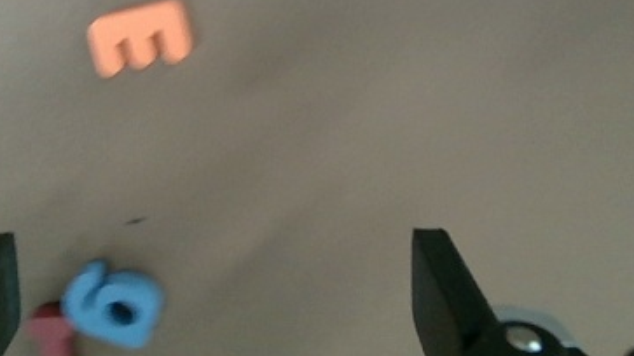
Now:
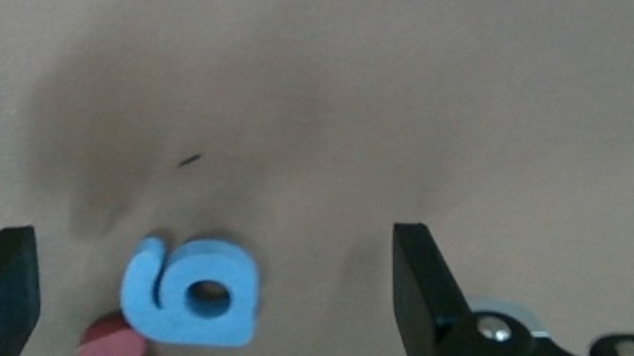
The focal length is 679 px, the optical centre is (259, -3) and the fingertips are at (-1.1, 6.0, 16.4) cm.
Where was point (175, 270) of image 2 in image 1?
[105, 290]
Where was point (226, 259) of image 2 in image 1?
[143, 290]
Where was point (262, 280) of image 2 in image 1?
[165, 306]
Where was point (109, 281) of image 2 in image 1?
[58, 282]
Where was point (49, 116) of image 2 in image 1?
[41, 180]
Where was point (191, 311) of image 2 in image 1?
[108, 319]
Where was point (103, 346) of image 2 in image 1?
[44, 323]
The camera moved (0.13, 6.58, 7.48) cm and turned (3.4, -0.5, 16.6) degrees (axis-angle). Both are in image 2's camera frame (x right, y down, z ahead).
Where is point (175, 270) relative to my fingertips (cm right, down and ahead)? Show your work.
Same point in image 1: (105, 290)
Lens distortion: small
Corrected for the turn = (105, 290) rotated by (-3.4, 0.5, -16.6) degrees = (205, 370)
Parallax in y = 370 - 270 = 100 px
Pixels from centre = 370 - (-3) = 373 px
Depth = (focal length · move down - pixels from centre · move ahead) / parallax = (679 · 6.58 - 373 · 7.48) / 100 = (4467.82 - 2790.04) / 100 = 1677.78 / 100 = 16.8 cm
Right of the camera = (x - centre x) · depth / focal length = (175 - 259) · 16.8 / 679 = -2.1 cm
Down from the camera = (y - centre y) · depth / focal length = (270 - (-3)) · 16.8 / 679 = 6.8 cm
Offset = (right, down, depth) - fingertips = (-2.1, 6.8, 16.8) - (-1.1, 6.0, 16.4) = (-1.0, 0.8, 0.4) cm
Between the fingers? yes
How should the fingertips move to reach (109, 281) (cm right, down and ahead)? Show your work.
Same point in image 1: (58, 282)
Lens distortion: small
Corrected for the turn = (58, 282) rotated by (-3.4, 0.5, -16.6) degrees = (157, 376)
Parallax in y = 376 - 281 = 95 px
Pixels from centre = 376 - (-3) = 379 px
Depth = (focal length · move down - pixels from centre · move ahead) / parallax = (679 · 6.58 - 379 · 7.48) / 95 = (4467.82 - 2834.92) / 95 = 1632.9 / 95 = 17.2 cm
Right of the camera = (x - centre x) · depth / focal length = (109 - 259) · 17.2 / 679 = -3.8 cm
Down from the camera = (y - centre y) · depth / focal length = (281 - (-3)) · 17.2 / 679 = 7.2 cm
Offset = (right, down, depth) - fingertips = (-3.8, 7.2, 17.2) - (-1.1, 6.0, 16.4) = (-2.7, 1.2, 0.8) cm
Between the fingers? maybe
